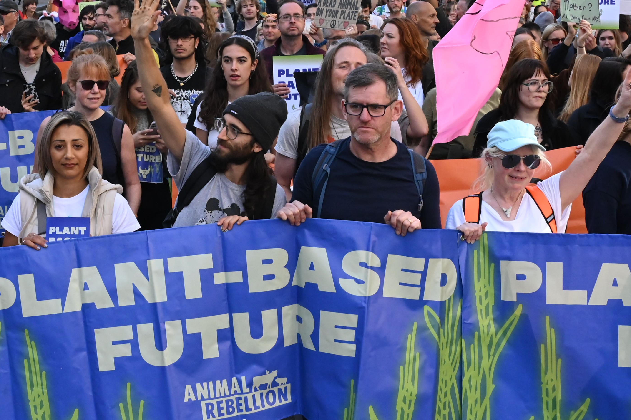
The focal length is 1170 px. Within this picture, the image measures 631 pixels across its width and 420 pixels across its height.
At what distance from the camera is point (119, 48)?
9940 mm

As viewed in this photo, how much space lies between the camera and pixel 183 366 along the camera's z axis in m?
4.51

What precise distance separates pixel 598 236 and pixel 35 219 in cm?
220

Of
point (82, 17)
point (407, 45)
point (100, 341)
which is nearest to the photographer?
point (100, 341)

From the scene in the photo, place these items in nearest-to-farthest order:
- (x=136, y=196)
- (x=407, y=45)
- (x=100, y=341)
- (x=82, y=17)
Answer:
1. (x=100, y=341)
2. (x=136, y=196)
3. (x=407, y=45)
4. (x=82, y=17)

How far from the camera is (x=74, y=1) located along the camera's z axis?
17595mm

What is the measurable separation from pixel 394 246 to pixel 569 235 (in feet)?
2.15

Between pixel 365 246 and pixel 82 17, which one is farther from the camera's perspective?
pixel 82 17

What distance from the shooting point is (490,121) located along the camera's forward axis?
6.46 meters

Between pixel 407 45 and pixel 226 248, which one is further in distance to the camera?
pixel 407 45

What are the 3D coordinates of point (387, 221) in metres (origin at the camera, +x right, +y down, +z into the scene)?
(0.27, 0.04, 4.41)

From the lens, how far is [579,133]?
6341 millimetres

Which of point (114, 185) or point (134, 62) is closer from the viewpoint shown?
point (114, 185)

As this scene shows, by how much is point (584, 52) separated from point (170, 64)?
9.99ft

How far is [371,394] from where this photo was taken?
14.6 ft

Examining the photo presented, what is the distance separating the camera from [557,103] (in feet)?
25.1

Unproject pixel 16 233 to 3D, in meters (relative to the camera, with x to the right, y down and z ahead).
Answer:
(-1.19, 0.10, 4.59)

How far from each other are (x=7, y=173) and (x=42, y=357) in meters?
3.68

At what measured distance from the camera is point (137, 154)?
21.0 feet

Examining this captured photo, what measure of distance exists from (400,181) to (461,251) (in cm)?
35

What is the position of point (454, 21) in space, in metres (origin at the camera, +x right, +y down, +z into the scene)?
(1.56, -2.13, 13.22)

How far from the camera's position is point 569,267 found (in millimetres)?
4555

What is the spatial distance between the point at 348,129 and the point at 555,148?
63.6 inches
